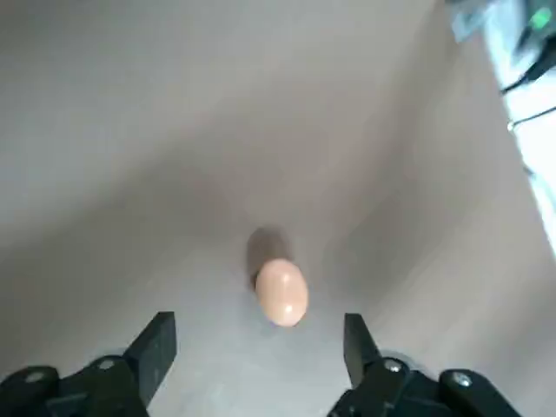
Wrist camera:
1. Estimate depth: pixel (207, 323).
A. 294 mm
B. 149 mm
A. 294 mm
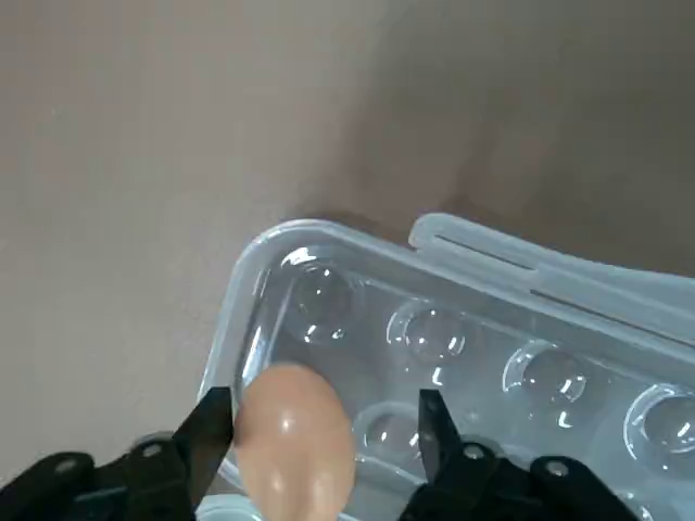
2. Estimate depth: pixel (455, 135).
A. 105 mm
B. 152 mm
B. 152 mm
